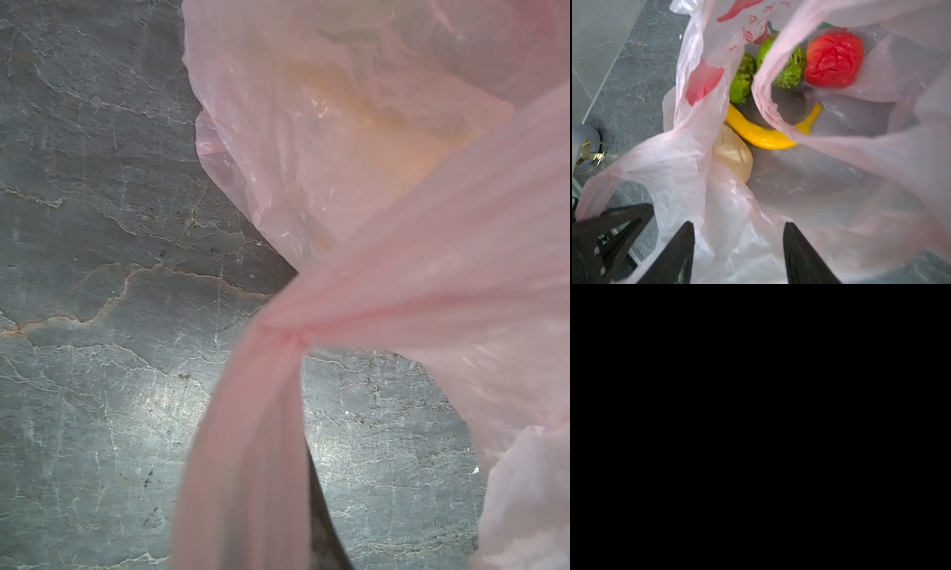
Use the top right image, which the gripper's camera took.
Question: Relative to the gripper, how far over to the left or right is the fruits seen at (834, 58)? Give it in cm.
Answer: The left/right gap between the gripper fingers and the fruits seen at (834, 58) measures 11.0 cm right.

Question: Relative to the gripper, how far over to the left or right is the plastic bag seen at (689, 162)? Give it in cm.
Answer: The left/right gap between the gripper fingers and the plastic bag seen at (689, 162) measures 5.0 cm left.

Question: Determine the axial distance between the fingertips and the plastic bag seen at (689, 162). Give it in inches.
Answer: Ignoring sideways offset, the plastic bag seen at (689, 162) is ahead of the fingertips along the gripper's axis by 2.8 in.

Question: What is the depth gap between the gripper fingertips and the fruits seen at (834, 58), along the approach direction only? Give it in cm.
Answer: The forward offset of the fruits seen at (834, 58) from the gripper's fingertips along the gripper's axis is 16.5 cm.

